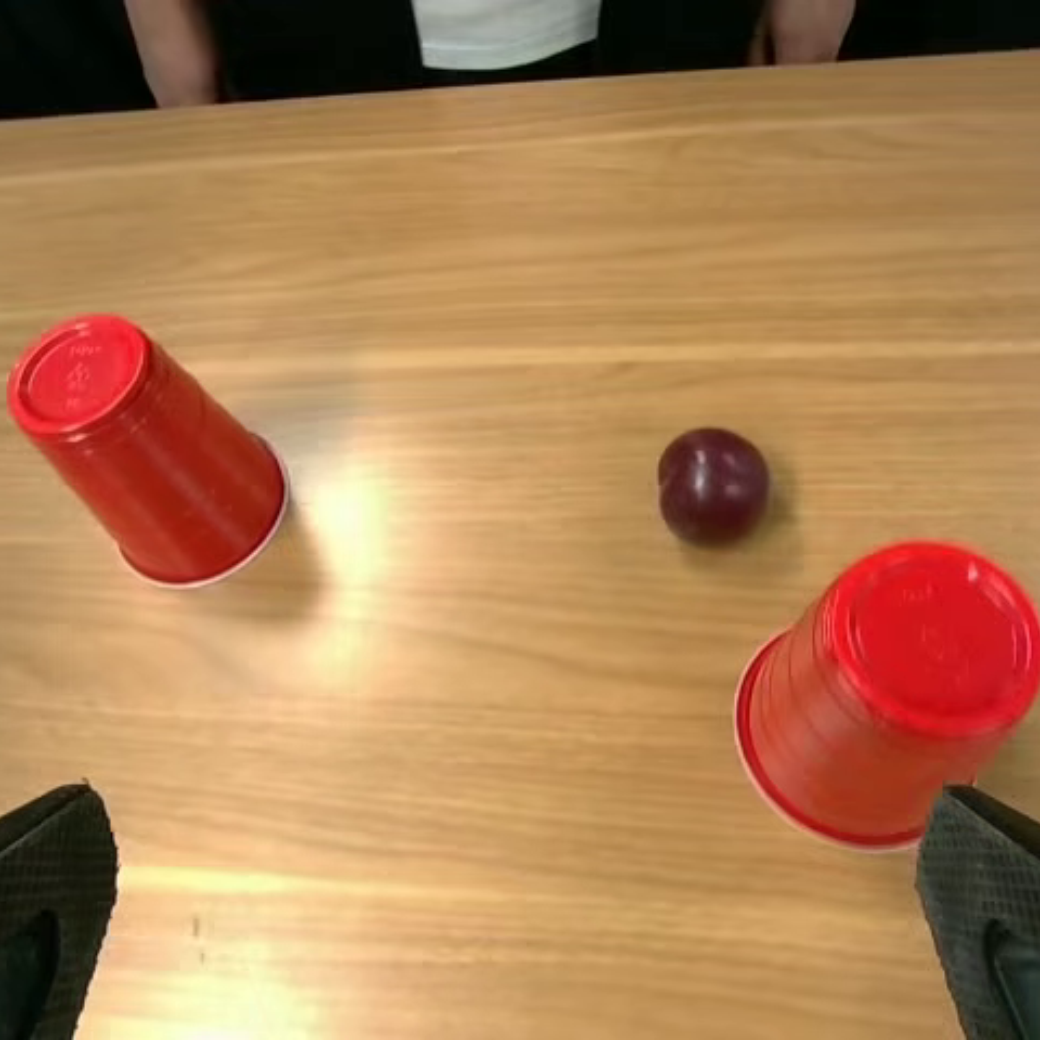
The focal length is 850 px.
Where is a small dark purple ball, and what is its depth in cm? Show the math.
Pixel: (716, 484)
Endpoints: (713, 427), (713, 547)
Size in pixels = 547 - 427 = 120 px
Physical size ≈ 5.3 cm
Distance = focal length * physical size / size in pixels = 850 * 5.3 / 120 = 37.5 cm
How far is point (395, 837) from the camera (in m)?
0.355
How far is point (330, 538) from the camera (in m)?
0.426
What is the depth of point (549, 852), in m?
0.343
